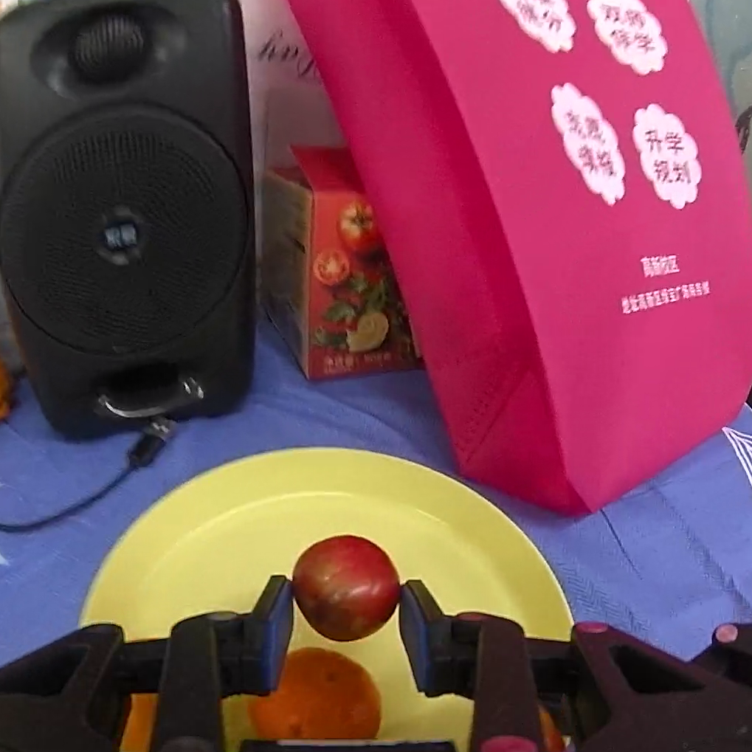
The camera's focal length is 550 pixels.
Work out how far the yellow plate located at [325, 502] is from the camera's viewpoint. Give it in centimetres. 24.8 cm
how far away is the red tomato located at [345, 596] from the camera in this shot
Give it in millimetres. 137 mm
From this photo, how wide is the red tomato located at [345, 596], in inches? 1.1 in
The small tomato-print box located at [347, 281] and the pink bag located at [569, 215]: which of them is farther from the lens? the small tomato-print box
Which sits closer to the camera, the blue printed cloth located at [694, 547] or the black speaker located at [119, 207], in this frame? the black speaker
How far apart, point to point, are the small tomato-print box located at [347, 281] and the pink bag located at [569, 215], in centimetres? 12.4 cm
